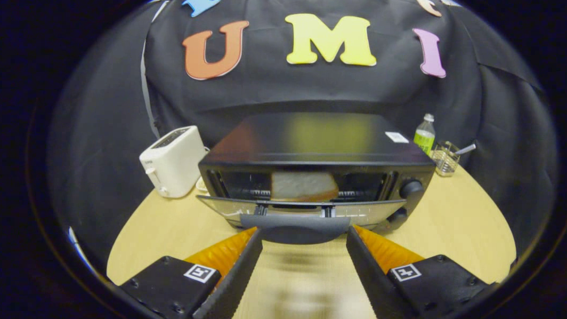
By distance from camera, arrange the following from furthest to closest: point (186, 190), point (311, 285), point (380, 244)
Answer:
1. point (186, 190)
2. point (311, 285)
3. point (380, 244)

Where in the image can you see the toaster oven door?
(300,208)

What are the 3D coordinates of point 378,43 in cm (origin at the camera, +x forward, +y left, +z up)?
(48.7, -38.6, 59.4)

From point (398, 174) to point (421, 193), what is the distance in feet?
0.194

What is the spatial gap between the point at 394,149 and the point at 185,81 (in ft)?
2.919

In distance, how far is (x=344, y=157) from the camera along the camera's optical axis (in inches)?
8.43

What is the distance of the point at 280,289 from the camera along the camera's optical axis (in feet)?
0.593

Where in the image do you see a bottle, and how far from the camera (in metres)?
(424,134), 0.372 metres

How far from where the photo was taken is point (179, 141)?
39.6 cm

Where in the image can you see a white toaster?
[172,160]

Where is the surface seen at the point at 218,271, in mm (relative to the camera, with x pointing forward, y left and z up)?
(73, 41, -73)

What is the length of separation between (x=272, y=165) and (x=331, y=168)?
74 mm

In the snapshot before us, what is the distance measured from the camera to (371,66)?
54.3 centimetres

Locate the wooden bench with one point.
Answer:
(454, 225)

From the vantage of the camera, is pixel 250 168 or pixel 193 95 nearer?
pixel 250 168

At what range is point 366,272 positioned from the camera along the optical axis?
0.256 ft

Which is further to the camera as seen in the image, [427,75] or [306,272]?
[427,75]

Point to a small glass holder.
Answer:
(445, 157)

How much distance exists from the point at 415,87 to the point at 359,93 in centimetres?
30.1

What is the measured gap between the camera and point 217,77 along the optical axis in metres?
0.636

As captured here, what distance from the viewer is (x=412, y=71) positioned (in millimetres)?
508

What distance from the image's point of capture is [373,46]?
1.633 ft
